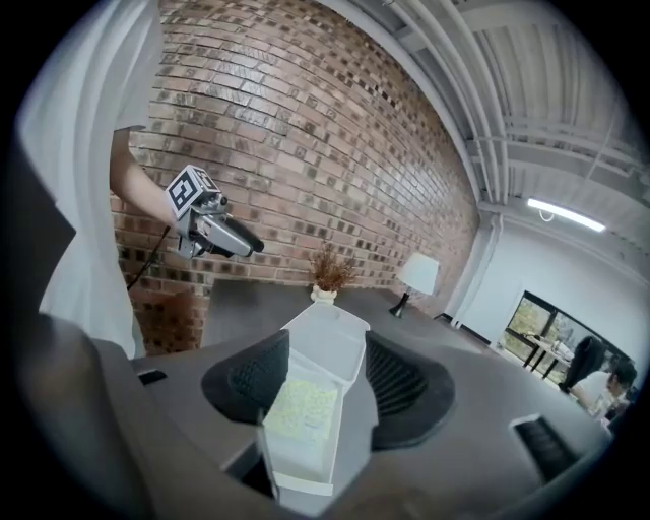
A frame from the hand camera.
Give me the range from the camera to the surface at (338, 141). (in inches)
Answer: approximately 24 in
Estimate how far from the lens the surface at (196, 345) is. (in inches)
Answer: approximately 23 in
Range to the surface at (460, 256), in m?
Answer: approximately 2.24 m
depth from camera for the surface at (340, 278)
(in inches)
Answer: approximately 24 in
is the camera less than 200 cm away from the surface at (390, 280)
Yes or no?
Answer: yes
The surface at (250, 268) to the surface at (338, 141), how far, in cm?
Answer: approximately 71 cm
